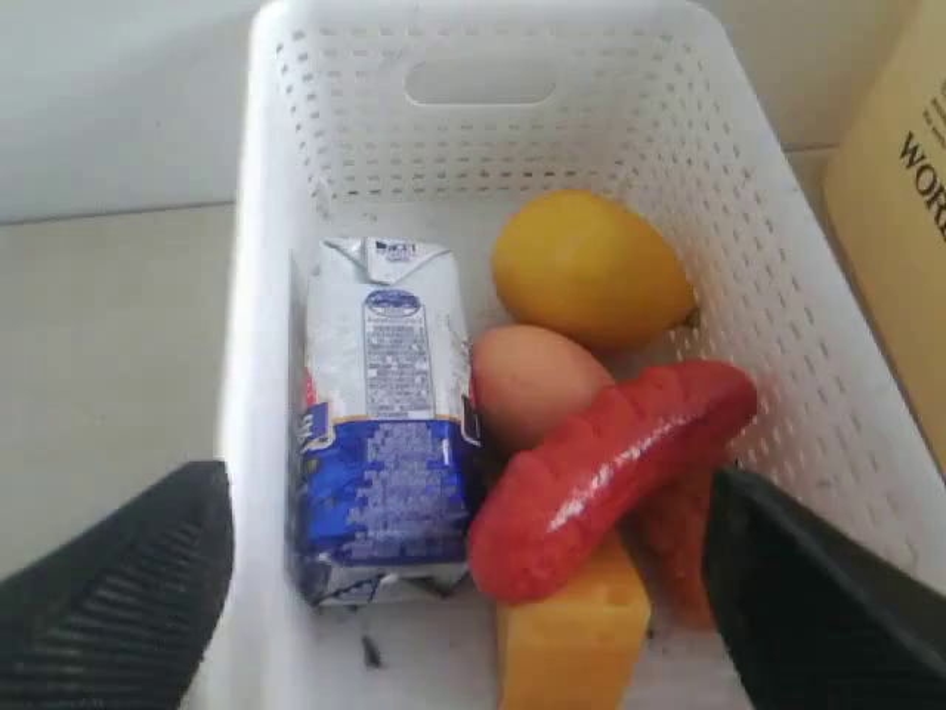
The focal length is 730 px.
I want the one farther from the camera, the red sausage at column 612, row 475 or the egg at column 532, row 382.

The egg.

Find the depth of the lemon at column 587, row 268. (in millimetres)

226 millimeters.

Measure the width of the lemon at column 587, row 268 from the image. (in millimetres)

68 millimeters.

How far from the camera would you say the yellow block at column 572, row 638 is, in millimetres?

168 millimeters.

